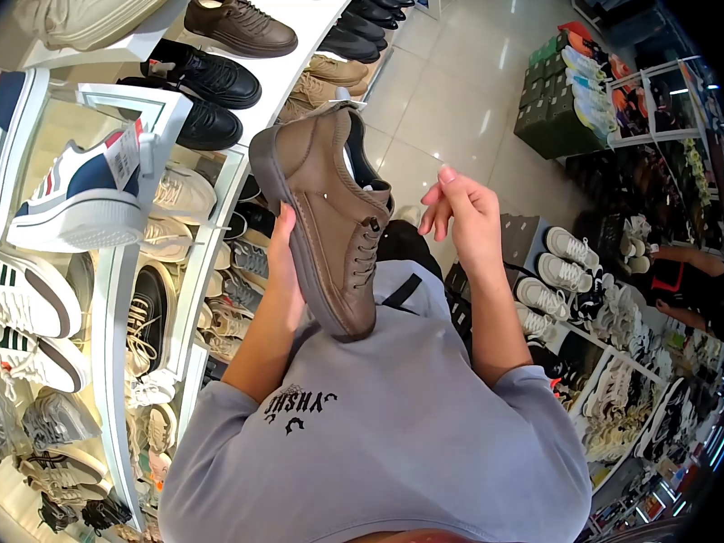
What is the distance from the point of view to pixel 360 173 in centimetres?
29.6

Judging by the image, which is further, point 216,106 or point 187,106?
point 216,106

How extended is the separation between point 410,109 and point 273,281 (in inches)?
55.44

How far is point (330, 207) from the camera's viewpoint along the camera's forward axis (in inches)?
10.39

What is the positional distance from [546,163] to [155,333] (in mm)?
2125

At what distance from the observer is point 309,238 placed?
290mm

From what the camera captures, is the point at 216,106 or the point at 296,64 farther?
the point at 296,64

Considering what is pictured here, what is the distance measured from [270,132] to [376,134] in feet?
4.157

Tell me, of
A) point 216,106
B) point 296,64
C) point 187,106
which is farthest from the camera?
point 296,64

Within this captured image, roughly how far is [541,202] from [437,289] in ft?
4.699

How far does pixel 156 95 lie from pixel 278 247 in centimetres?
24.6

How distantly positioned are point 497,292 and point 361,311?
15.8 centimetres

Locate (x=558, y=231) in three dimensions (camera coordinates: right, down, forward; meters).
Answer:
(0.763, -0.155, 0.864)

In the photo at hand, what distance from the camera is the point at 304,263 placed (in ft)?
0.989

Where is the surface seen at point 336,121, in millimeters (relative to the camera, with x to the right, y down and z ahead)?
(-21, -140, 230)

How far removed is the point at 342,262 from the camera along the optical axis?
28.7cm

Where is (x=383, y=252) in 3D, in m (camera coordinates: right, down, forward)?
(0.070, -0.062, 0.910)

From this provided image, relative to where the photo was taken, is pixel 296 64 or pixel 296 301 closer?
pixel 296 301

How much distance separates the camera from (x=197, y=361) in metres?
0.765

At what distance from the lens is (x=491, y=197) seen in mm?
250

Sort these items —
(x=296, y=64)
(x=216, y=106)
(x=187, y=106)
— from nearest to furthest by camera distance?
(x=187, y=106) < (x=216, y=106) < (x=296, y=64)

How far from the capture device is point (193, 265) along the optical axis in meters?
0.533

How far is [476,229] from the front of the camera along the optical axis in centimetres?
24.6
